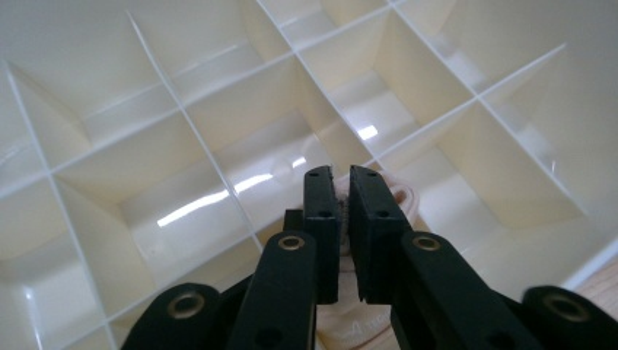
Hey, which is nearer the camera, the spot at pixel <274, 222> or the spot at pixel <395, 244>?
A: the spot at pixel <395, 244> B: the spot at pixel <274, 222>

A

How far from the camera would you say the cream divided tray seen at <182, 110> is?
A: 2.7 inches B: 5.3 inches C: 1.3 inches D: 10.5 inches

B

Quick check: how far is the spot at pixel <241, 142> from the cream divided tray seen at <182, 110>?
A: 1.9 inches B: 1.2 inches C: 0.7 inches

A

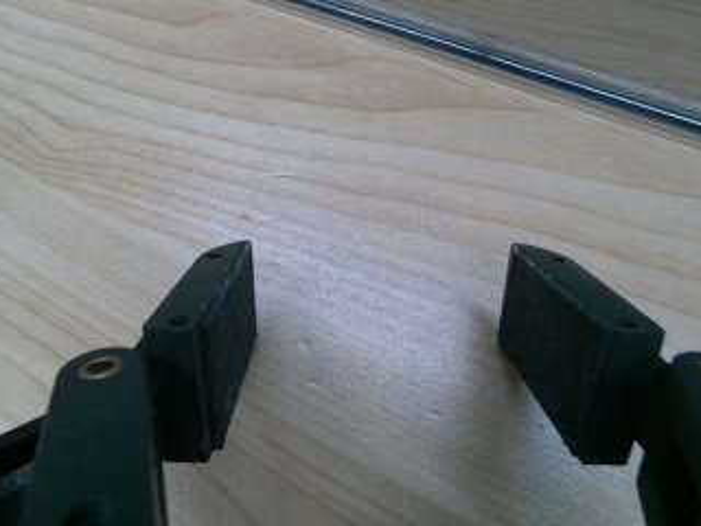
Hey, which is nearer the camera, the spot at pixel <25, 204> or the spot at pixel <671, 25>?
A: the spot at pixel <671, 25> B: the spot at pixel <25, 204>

B

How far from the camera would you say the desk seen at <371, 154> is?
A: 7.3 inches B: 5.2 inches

B

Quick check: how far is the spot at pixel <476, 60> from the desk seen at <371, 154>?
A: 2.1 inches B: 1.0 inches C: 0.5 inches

A

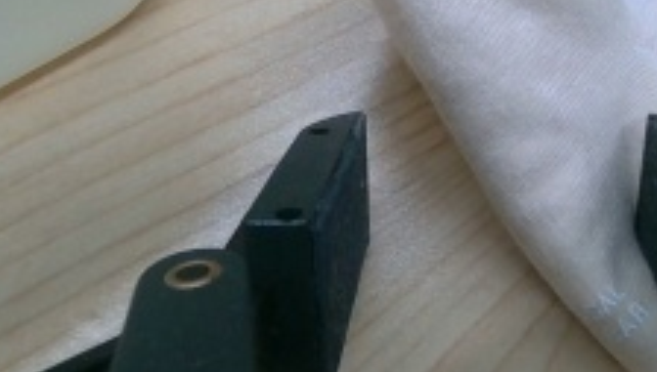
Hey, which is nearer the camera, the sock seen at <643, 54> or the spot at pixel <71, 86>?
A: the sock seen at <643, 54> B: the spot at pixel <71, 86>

A

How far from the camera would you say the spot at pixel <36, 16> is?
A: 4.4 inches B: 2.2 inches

A

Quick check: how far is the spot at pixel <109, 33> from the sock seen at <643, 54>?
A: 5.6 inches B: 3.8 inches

B

